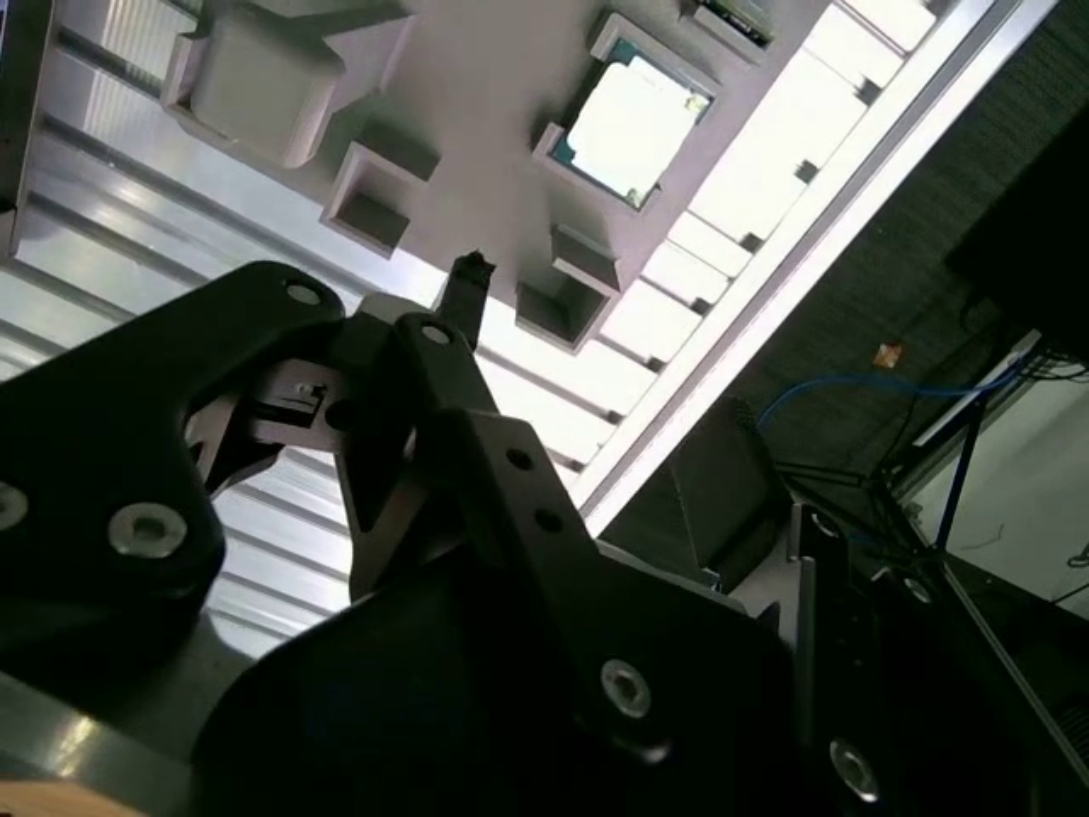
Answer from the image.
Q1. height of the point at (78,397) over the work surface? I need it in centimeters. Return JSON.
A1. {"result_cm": 26.2}

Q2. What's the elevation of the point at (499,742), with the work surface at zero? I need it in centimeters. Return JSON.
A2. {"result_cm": 28.4}

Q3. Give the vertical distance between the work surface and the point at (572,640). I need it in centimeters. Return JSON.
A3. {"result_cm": 27.6}

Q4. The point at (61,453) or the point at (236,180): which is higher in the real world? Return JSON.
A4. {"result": "point at (61,453)"}

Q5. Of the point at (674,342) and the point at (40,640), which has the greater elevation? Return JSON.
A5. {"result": "point at (40,640)"}

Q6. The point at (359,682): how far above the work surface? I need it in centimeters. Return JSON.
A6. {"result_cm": 28.2}

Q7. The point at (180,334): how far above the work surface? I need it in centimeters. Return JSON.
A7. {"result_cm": 24.5}

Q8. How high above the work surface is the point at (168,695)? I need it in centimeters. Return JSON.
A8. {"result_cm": 28.6}

